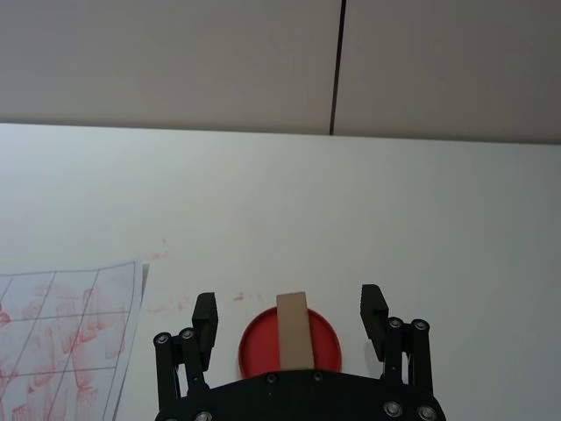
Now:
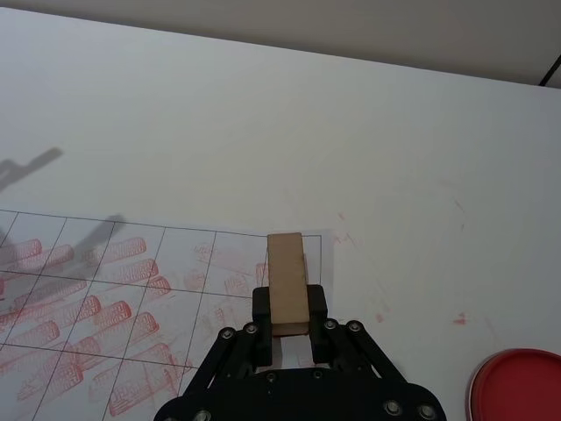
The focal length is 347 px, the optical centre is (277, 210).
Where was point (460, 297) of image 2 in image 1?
[237, 284]
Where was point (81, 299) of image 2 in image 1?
out of view
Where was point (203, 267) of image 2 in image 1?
[42, 299]
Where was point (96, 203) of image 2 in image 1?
out of view
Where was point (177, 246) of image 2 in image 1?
[21, 287]
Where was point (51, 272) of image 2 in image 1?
out of view
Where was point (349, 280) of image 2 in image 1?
[156, 287]
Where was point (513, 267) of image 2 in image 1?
[273, 256]
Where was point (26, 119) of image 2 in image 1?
out of view
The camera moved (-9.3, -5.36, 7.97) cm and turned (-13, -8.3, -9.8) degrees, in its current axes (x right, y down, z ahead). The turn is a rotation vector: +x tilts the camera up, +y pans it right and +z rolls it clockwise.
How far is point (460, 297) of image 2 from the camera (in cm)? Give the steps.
Match in image 1: (237, 284)
Lens distortion: small
With the camera's turn undone = (237, 284) rotated by (13, 8.3, 9.8) degrees = (283, 201)
Disparity in x = 283 − 460 = -177 px
Pixels from centre = 283 − 277 = 6 px
Depth = (focal length × move right − pixels from centre × move ahead) ÷ disparity = (347 × (-9.3) − 6 × 7.97) ÷ (-177) = (-3227.1 − 47.82) ÷ (-177) = -3274.92 ÷ (-177) = 18.5 cm
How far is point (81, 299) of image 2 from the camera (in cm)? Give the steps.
Match in image 1: out of view, so can't triangulate
Depth ≈ 18.8 cm
